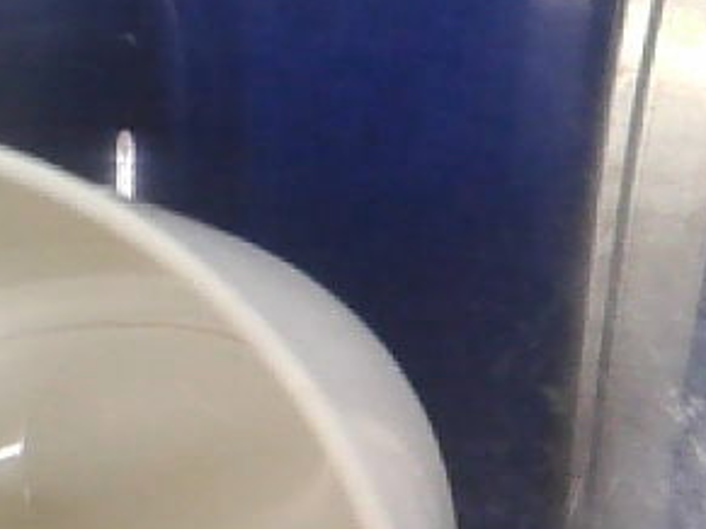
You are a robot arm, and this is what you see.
<question>Pixel 493,168 is how far from the camera?</question>
<answer>15.6 inches</answer>
<question>Which is closer: pixel 124,277, pixel 299,306?</question>
<answer>pixel 299,306</answer>
<question>For pixel 137,454 and pixel 610,209, which is farther from the camera?</question>
<answer>pixel 610,209</answer>
